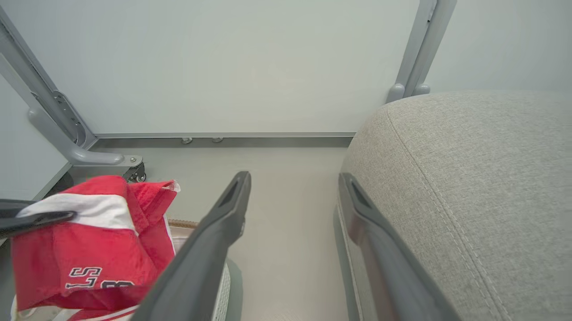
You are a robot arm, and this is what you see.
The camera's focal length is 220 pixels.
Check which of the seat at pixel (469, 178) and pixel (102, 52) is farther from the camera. pixel (102, 52)
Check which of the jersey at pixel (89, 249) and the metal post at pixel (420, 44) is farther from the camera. metal post
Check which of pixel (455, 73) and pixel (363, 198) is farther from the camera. pixel (455, 73)
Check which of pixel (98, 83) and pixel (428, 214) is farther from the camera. pixel (98, 83)
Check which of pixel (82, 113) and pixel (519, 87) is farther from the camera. pixel (82, 113)
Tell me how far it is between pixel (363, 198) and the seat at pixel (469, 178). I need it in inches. 7
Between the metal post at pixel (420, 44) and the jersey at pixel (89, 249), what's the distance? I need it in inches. 28
